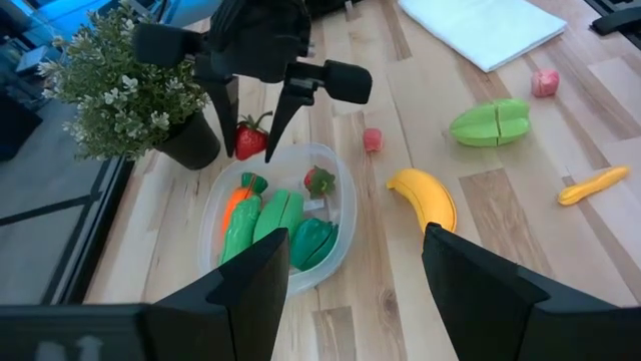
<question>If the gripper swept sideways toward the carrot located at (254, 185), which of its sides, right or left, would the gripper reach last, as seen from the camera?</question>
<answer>left</answer>
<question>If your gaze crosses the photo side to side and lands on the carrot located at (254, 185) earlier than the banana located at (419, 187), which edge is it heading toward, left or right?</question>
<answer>right</answer>
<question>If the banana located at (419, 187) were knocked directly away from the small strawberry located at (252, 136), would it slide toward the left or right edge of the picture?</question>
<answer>right</answer>
